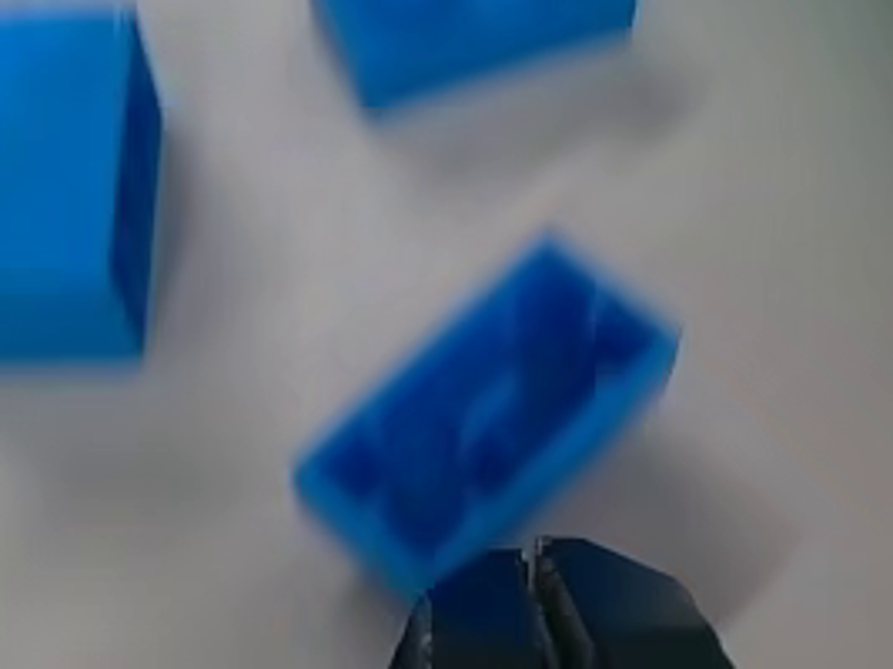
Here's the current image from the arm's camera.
Ignore everything else; how wide is the small blue block?
=> 0.6 inches
What length does the small blue block have?
=> 1.3 inches
